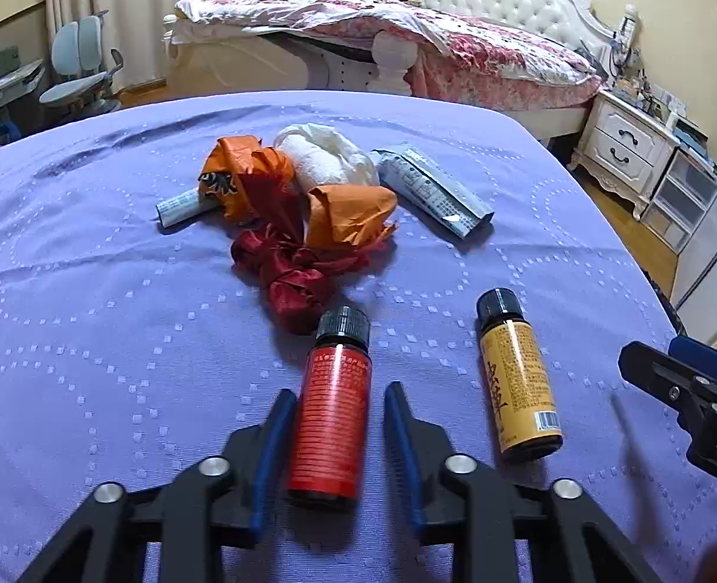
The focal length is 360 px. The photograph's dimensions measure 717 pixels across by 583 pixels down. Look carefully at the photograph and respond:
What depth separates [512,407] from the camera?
0.372ft

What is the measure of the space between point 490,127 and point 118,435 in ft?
1.29

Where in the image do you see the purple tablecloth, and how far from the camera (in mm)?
[41, 355], 118 mm

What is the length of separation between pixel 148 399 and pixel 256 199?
9.4cm

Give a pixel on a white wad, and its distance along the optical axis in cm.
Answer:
(326, 161), 18.7 cm

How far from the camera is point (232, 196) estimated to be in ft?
0.58

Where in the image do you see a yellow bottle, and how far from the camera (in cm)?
(514, 382), 11.8 cm

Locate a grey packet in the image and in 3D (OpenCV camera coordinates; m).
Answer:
(432, 190), at (0.043, -0.058, 0.199)

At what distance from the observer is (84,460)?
0.309 feet

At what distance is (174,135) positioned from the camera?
0.27 m

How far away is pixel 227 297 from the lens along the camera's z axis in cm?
15.4

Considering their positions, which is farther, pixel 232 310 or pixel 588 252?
pixel 588 252

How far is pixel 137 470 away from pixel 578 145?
7.426 feet

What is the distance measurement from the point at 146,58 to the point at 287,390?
2.98 metres

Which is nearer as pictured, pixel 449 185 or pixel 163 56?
pixel 449 185

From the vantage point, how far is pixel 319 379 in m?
0.11

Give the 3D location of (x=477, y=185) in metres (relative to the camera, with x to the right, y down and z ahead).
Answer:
(0.086, -0.077, 0.242)

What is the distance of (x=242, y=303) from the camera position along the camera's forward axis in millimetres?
153

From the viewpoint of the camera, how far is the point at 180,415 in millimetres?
115

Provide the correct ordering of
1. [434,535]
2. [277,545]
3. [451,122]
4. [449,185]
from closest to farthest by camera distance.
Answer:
[434,535] → [277,545] → [449,185] → [451,122]

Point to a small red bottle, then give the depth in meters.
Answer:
(332, 414), 0.102 meters

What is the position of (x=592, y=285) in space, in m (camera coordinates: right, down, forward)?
(0.141, -0.005, 0.186)
